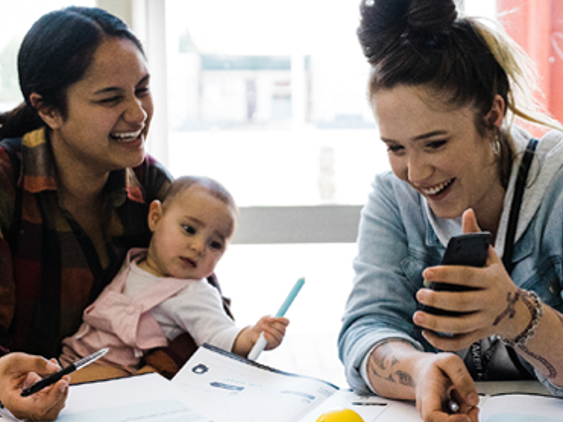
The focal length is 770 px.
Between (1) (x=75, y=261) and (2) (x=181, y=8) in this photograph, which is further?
(2) (x=181, y=8)

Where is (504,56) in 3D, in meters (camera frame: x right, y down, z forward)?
(0.32, -0.22, 1.14)

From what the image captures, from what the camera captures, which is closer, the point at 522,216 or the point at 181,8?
the point at 522,216

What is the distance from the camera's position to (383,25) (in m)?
1.12

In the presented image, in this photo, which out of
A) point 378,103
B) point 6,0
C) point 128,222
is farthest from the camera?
point 6,0

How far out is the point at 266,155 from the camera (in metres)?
2.41

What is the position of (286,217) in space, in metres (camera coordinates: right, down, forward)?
(0.01, 0.02, 2.35)

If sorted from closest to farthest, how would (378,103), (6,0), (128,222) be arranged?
(378,103)
(128,222)
(6,0)

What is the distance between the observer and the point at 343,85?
7.95 feet

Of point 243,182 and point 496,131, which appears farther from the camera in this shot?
point 243,182

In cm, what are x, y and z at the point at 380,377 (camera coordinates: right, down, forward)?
(13, 21, 101)

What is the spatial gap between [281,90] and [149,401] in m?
1.63

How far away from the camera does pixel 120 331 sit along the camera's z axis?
126cm

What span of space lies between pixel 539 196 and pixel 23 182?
81cm

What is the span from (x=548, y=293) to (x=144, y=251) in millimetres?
690

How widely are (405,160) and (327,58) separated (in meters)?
1.37

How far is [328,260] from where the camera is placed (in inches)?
93.8

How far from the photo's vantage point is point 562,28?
7.86ft

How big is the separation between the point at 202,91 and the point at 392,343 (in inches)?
59.8

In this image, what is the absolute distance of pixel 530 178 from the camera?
1148mm

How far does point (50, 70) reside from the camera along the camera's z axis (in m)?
1.32

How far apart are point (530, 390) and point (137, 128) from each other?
0.75 meters

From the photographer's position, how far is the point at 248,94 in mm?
2421
